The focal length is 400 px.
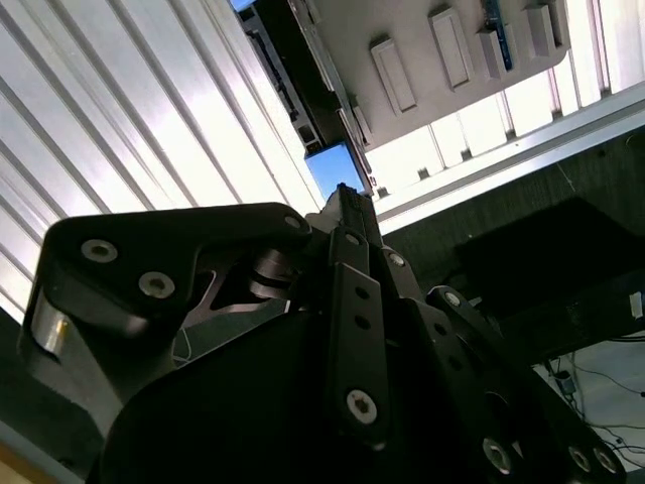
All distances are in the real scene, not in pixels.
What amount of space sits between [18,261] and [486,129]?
45.8cm

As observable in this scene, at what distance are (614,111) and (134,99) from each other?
1.299 ft

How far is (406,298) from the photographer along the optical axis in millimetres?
102

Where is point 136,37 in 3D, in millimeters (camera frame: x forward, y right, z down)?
(300, -141, -154)

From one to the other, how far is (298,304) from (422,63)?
0.857ft

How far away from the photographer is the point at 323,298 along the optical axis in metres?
0.095

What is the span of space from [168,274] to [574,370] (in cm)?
170.8

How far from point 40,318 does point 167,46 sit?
0.286 m

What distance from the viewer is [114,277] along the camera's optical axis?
0.237 ft

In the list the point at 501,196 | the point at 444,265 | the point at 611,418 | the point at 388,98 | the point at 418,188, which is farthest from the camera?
the point at 611,418

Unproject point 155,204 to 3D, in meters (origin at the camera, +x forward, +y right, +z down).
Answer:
(0.368, -0.153, -0.033)

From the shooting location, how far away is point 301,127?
184 millimetres

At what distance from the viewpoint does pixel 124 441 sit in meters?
0.053

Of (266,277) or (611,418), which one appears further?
(611,418)

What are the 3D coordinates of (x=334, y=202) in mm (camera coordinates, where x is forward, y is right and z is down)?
(154, 5, -14)

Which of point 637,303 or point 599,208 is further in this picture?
point 599,208

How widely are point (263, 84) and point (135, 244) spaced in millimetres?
267

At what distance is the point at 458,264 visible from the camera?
52.98 inches

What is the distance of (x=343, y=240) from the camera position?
11.6 centimetres

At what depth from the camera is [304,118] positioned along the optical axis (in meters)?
0.181

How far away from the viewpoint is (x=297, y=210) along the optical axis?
1.219 ft

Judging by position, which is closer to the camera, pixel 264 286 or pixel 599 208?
pixel 264 286

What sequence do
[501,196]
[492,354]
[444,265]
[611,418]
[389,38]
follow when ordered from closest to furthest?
[492,354] < [389,38] < [501,196] < [444,265] < [611,418]
